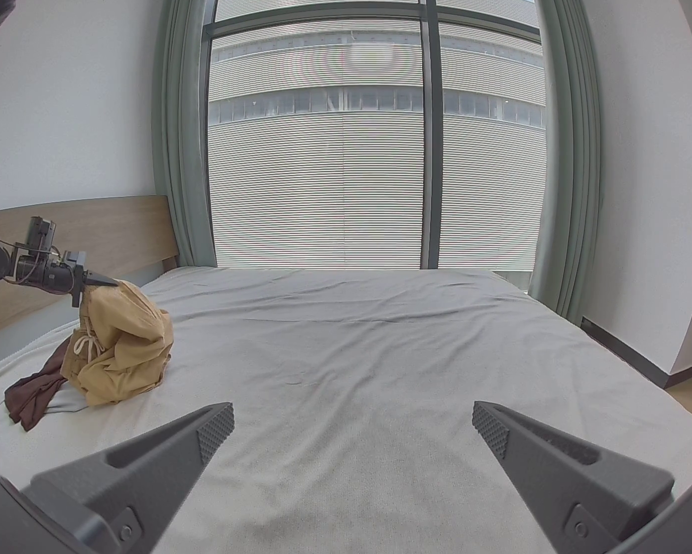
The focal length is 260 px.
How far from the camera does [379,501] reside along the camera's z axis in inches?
11.05

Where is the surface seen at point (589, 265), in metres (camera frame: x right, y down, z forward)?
(1.516, -0.069, 1.222)

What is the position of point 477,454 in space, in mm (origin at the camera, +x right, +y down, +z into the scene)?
(206, 281, 331)

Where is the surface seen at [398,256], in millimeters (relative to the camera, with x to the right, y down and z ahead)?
(329, -129, 1612)

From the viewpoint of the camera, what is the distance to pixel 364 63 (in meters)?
1.299

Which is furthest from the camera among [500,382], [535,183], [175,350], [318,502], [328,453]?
[535,183]

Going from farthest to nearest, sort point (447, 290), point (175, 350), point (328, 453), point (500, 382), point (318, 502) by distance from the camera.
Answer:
1. point (447, 290)
2. point (175, 350)
3. point (500, 382)
4. point (328, 453)
5. point (318, 502)

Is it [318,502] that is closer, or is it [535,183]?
[318,502]

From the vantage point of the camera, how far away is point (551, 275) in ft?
4.282

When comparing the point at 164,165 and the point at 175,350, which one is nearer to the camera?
the point at 175,350

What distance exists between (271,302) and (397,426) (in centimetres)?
71.5

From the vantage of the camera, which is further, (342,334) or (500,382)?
(342,334)

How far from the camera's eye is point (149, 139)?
4.173ft

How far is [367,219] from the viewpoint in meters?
1.557

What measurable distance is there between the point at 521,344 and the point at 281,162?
1.525 metres

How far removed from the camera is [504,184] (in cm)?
134.7

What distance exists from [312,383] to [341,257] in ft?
3.746

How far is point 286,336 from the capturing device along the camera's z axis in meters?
0.739

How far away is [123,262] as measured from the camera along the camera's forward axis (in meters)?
1.078

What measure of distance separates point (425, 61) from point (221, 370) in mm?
1819

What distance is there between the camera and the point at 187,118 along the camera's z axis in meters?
1.236

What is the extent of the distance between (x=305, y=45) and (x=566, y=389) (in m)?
2.039

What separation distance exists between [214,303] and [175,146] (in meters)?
1.060
